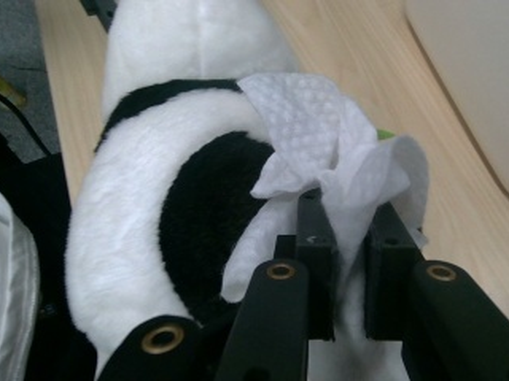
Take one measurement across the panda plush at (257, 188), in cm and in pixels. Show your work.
True span ≈ 13.5 cm
Opposite edges: (81, 188), (423, 188)
Apparent span = 423 - 81 = 342 px
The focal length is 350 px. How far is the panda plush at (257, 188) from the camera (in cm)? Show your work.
Distance from the camera = focal length · true span / apparent span = 350 · 13.5 / 342 = 13.8 cm
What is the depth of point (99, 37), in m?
0.33
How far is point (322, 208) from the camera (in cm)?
9.4
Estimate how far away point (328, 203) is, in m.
0.09
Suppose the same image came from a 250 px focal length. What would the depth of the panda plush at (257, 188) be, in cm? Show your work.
Distance from the camera = focal length · true span / apparent span = 250 · 13.5 / 342 = 9.9 cm
